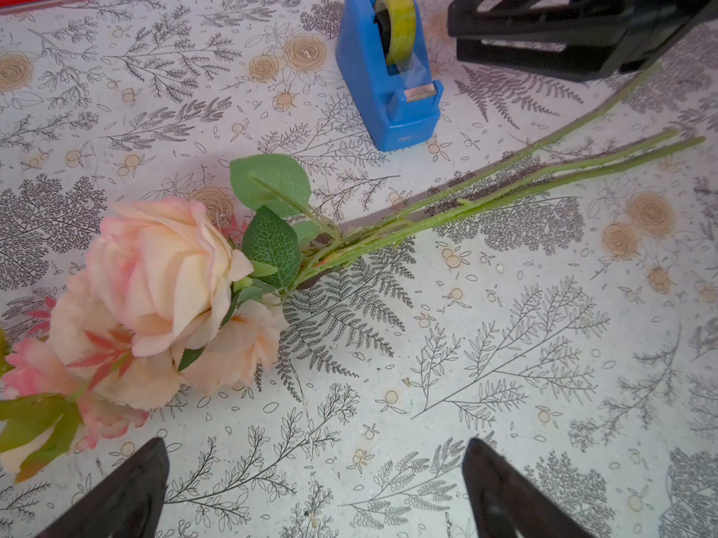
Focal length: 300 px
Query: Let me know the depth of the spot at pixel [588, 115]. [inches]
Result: About 11.6 in.
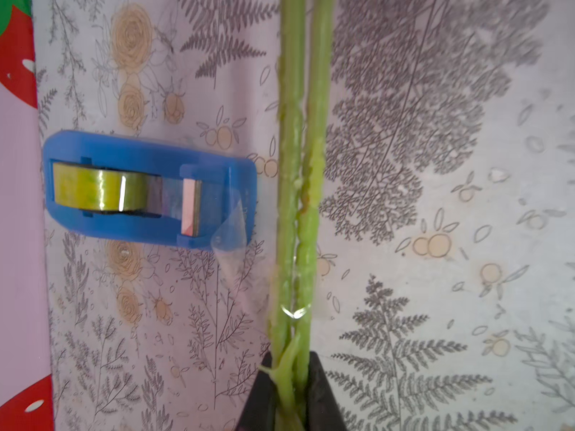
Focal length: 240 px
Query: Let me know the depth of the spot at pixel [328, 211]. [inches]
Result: About 5.0 in.
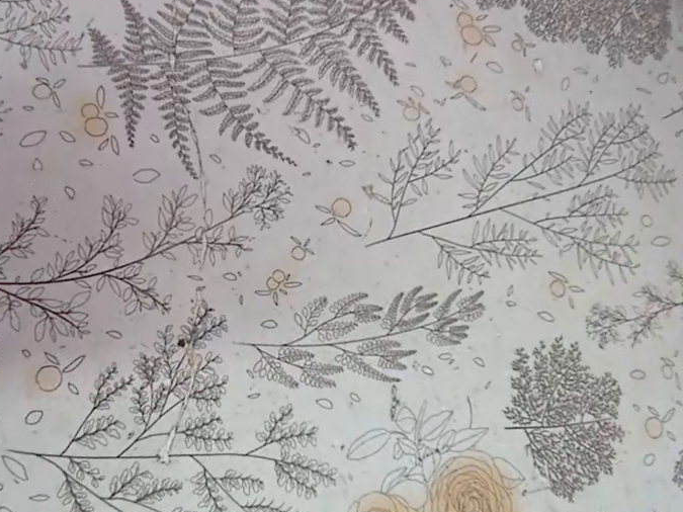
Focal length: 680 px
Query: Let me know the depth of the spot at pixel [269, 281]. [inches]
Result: About 10.5 in.
